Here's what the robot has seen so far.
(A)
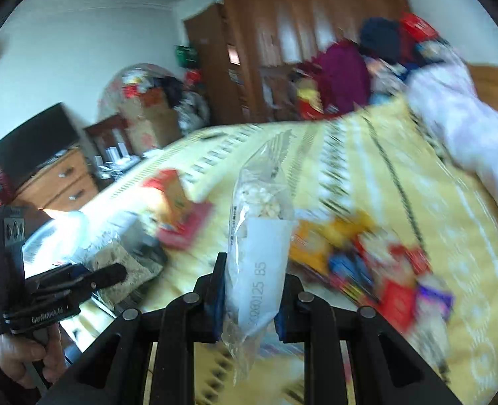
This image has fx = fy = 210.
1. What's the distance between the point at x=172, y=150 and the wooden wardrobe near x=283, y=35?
The wooden wardrobe near x=283, y=35 lies at a distance from the point at x=172, y=150 of about 59.4 inches.
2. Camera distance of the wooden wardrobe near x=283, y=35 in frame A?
From where the picture was taken, the wooden wardrobe near x=283, y=35 in frame A is about 56.5 inches away.
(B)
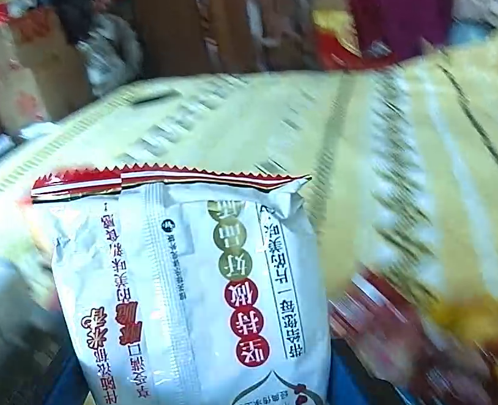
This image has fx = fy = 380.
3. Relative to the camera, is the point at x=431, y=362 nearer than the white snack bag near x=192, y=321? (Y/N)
N.
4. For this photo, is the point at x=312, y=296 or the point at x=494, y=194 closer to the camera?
Between the point at x=312, y=296 and the point at x=494, y=194, the lens is nearest to the point at x=312, y=296.
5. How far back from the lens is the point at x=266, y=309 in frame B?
From where the picture was taken, the point at x=266, y=309 in frame B is about 3.8 inches away.
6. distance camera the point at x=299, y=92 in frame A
Along the camera's viewing axis, the point at x=299, y=92 in frame A is 57.2 inches out.
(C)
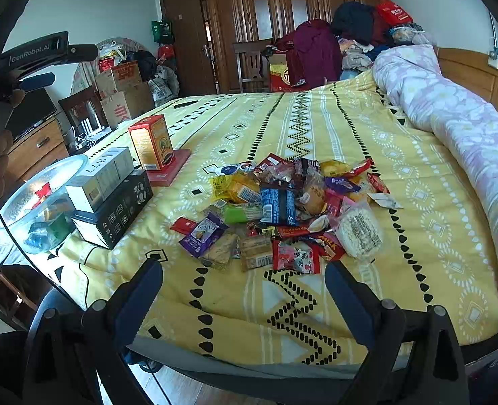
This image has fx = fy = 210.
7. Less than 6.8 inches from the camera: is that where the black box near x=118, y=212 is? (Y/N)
N.
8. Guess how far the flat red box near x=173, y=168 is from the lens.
The distance between the camera and the flat red box near x=173, y=168 comes out to 20.3 inches.
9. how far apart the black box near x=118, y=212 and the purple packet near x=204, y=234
From the black box near x=118, y=212 to the purple packet near x=204, y=234 it is 7.2 inches.
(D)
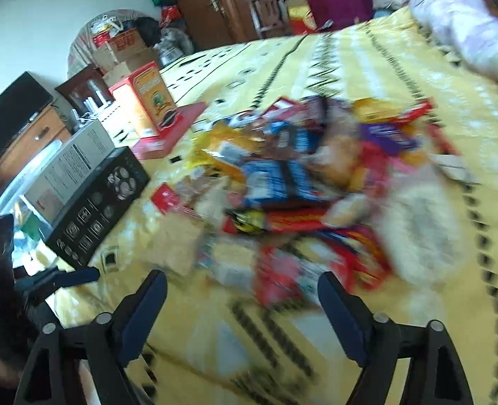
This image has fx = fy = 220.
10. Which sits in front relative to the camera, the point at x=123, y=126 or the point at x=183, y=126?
Depth-wise, of the point at x=123, y=126 and the point at x=183, y=126, the nearer is the point at x=183, y=126.
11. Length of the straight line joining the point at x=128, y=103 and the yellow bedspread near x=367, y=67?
Measured in 3D, the distance from the point at x=128, y=103 to the yellow bedspread near x=367, y=67 is 21.0 inches.
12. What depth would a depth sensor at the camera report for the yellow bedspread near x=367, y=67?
The yellow bedspread near x=367, y=67 has a depth from the camera of 15.7 inches.
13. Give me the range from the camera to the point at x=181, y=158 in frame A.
The point at x=181, y=158 in frame A appears at a camera distance of 37.3 inches.
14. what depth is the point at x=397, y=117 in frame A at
From the look of it, the point at x=397, y=117 in frame A is 32.4 inches from the camera.
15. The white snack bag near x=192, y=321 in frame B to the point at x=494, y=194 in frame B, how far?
Taking depth into account, the white snack bag near x=192, y=321 in frame B and the point at x=494, y=194 in frame B are 21.9 inches apart.
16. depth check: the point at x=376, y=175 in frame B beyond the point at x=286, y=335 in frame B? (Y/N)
Y.
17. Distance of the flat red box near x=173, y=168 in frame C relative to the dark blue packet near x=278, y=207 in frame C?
The real-world distance between the dark blue packet near x=278, y=207 in frame C and the flat red box near x=173, y=168 in frame C is approximately 13.2 inches.
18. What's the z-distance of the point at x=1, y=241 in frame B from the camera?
The point at x=1, y=241 in frame B has a depth from the camera of 21.9 inches.
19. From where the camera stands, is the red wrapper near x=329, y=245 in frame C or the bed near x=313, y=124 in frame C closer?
Of the red wrapper near x=329, y=245 in frame C and the bed near x=313, y=124 in frame C, the shallower in depth is the red wrapper.
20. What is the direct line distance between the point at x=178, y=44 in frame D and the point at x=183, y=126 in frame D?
Measured in 3D, the distance from the point at x=178, y=44 in frame D to the point at x=183, y=126 in frame D is 87.0 inches.
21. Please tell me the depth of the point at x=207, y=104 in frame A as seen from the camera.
The estimated depth of the point at x=207, y=104 in frame A from the camera is 100.2 inches.
